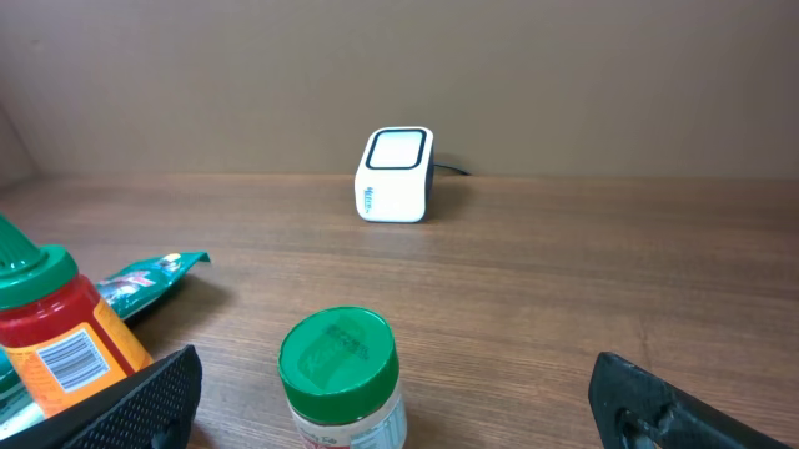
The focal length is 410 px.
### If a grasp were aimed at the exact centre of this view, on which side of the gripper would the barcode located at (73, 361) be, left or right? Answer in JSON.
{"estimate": "left"}

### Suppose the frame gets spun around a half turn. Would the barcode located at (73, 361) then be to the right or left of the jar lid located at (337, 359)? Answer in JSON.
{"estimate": "right"}

